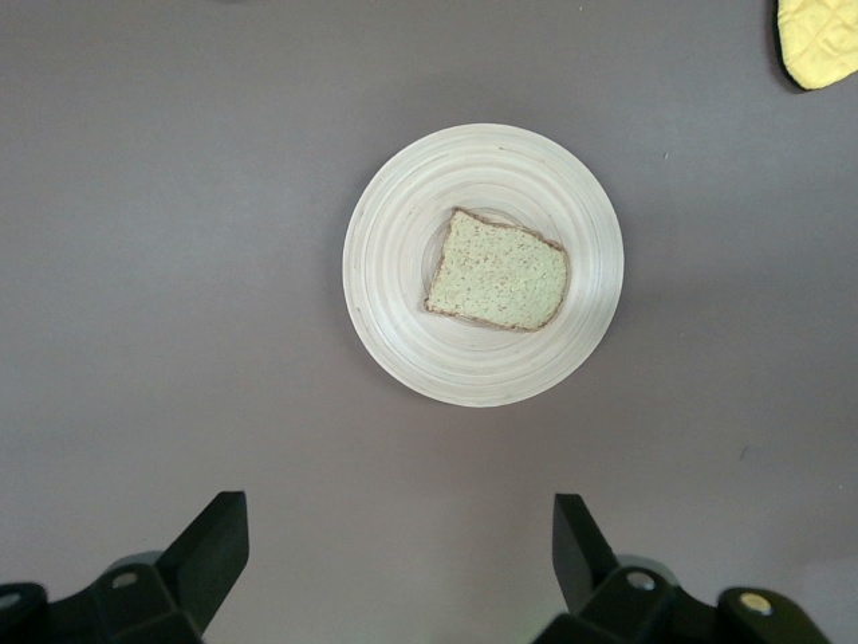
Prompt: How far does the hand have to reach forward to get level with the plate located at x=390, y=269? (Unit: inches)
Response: 16.4 in

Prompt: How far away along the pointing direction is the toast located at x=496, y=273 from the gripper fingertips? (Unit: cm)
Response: 41.3 cm

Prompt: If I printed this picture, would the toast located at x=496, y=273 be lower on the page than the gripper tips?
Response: no

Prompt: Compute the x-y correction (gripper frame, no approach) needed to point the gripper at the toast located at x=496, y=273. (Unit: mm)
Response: right by 79 mm, then up by 86 mm

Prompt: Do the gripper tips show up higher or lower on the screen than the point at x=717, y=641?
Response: higher

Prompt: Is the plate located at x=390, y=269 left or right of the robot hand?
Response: left

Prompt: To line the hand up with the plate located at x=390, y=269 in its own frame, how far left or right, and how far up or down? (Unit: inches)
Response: left by 1.5 in, then up by 3.6 in

